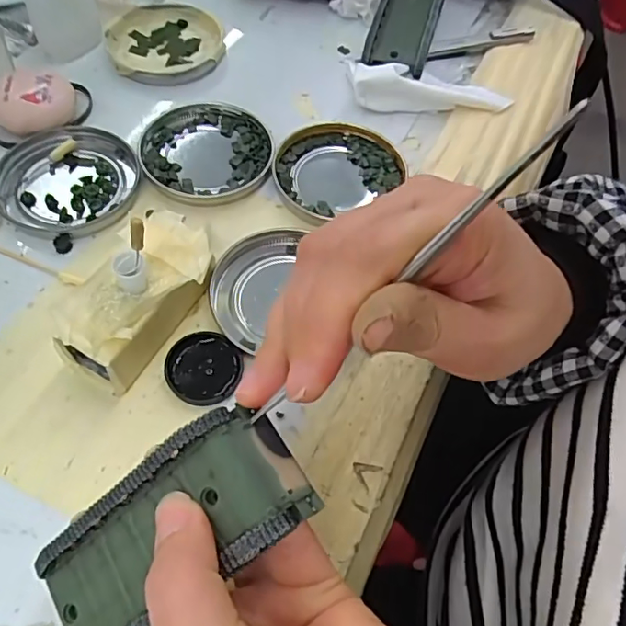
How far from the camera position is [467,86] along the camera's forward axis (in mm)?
371

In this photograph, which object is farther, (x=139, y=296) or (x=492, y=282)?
(x=139, y=296)

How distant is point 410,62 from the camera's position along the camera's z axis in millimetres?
373

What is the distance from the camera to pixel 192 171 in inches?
12.79

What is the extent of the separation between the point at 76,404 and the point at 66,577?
83mm

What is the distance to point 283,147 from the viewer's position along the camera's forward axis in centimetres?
33.2

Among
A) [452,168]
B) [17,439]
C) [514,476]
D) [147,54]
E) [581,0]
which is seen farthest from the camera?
[581,0]

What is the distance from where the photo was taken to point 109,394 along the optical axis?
251mm

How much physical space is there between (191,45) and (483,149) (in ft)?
0.72

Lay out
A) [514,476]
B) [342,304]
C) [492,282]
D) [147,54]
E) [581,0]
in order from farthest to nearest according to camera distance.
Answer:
[581,0], [147,54], [514,476], [492,282], [342,304]

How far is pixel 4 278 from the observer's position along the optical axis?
278mm

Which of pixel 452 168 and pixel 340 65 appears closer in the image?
pixel 452 168

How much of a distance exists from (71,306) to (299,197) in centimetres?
14.7

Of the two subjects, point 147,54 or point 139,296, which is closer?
point 139,296

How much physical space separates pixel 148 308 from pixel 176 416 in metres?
0.05

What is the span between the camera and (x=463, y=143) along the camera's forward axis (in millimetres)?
349

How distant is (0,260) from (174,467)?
0.18 metres

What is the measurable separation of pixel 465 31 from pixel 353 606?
15.93 inches

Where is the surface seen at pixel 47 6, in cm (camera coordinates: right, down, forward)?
(-17.1, -19.7, 34.4)

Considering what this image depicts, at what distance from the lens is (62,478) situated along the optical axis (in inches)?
9.07

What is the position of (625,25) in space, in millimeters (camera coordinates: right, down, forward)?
(1055, -973, 1864)

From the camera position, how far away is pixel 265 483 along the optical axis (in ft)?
0.54

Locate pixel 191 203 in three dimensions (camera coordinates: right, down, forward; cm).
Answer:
(-7.0, -6.3, 31.2)
